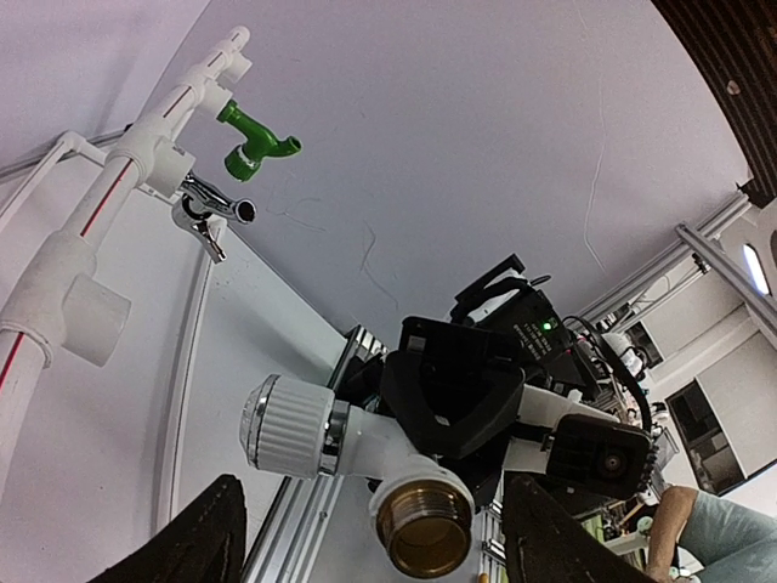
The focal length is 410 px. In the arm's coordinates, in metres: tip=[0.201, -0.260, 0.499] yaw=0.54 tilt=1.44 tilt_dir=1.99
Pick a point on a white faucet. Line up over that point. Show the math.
White faucet: at (366, 443)
Where the gripper would land: (379, 494)
Gap right in the image ≈ 0.015 m (measured in the arm's xy plane; from this camera angle, the point appears left of the landing spot)
Gap up in the image ≈ 0.033 m
Image right, in the arm's axes = (cos(yaw), sin(yaw)) = (cos(0.54), sin(0.54)) = (0.858, 0.514)
Image up, in the arm's axes = (-sin(yaw), cos(yaw)) = (-0.514, 0.858)
Move = gap right × image right + gap up × image up = 0.015 × (0.858, 0.514) + 0.033 × (-0.514, 0.858) = (-0.004, 0.036) m
New position = tip + move = (0.201, -0.260) + (-0.004, 0.036) = (0.197, -0.224) m
Length of the move = √((-0.004)² + 0.036²) = 0.036 m
Lined up to begin with (within 0.02 m)? 0.036 ≥ 0.02, so no
